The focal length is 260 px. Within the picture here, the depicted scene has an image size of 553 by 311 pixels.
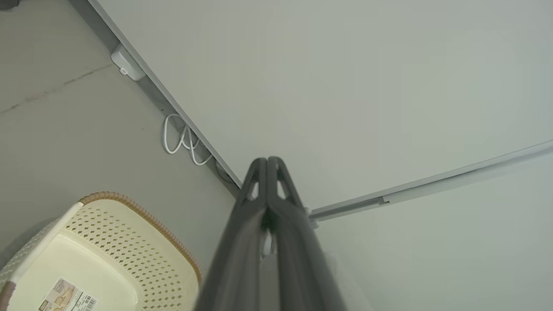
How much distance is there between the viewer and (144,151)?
2.254 ft

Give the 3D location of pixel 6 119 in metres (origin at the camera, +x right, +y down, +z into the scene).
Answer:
(-0.470, -0.062, 0.429)

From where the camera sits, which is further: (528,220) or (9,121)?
(528,220)

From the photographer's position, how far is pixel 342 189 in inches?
35.18

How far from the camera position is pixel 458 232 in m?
0.94

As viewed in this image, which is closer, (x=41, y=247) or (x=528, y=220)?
(x=41, y=247)

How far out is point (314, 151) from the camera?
0.81m

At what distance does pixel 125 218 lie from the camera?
439 millimetres

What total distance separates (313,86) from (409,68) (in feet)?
0.78

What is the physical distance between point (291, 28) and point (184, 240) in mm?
606

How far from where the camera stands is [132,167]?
0.64 metres

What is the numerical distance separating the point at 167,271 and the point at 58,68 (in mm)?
492

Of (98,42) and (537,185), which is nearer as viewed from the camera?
(98,42)

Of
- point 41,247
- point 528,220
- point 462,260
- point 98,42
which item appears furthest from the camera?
point 462,260

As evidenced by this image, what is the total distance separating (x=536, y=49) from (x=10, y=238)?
1.10 m

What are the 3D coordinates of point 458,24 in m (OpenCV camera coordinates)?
(0.406, -0.292, 0.563)

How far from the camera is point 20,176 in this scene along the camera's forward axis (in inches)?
16.72

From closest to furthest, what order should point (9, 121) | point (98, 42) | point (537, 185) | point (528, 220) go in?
point (9, 121), point (98, 42), point (537, 185), point (528, 220)

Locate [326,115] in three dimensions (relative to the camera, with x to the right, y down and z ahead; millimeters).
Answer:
(140, -113, 728)

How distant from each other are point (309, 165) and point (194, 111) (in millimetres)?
390

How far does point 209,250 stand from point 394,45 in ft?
2.42

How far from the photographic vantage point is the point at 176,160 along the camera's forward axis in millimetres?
781

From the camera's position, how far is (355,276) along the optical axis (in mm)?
1181
